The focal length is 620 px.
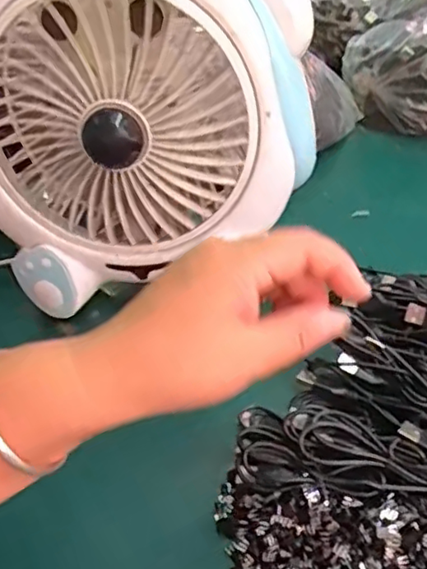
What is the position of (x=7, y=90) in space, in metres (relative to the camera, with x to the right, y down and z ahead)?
(-0.149, -0.141, 0.459)

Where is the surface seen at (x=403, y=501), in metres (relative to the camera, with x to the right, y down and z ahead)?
(0.103, 0.118, 0.325)

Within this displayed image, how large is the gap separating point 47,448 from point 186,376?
68 millimetres

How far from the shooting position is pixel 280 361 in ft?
0.887

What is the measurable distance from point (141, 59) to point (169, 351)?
21.7 cm

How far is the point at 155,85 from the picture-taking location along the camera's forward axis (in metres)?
0.391

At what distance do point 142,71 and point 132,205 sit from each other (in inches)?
4.02

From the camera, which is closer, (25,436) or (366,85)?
(25,436)

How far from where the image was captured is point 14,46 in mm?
460

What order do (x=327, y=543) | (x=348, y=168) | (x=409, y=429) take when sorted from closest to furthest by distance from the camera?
(x=327, y=543), (x=409, y=429), (x=348, y=168)

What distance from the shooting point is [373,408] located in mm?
366

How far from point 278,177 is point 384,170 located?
0.754 feet

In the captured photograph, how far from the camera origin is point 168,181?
0.455 m

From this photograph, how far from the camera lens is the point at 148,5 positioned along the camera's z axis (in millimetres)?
373

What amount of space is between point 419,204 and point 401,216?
2.2 cm

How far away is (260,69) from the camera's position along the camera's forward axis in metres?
0.389

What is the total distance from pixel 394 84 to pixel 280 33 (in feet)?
1.070

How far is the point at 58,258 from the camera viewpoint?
465mm

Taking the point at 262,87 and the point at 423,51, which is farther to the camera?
the point at 423,51

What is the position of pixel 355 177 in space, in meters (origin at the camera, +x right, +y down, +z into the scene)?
(0.143, -0.108, 0.623)

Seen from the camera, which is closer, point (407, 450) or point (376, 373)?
point (407, 450)

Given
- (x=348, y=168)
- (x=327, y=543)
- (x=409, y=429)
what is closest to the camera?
(x=327, y=543)

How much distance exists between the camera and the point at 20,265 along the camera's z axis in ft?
1.541
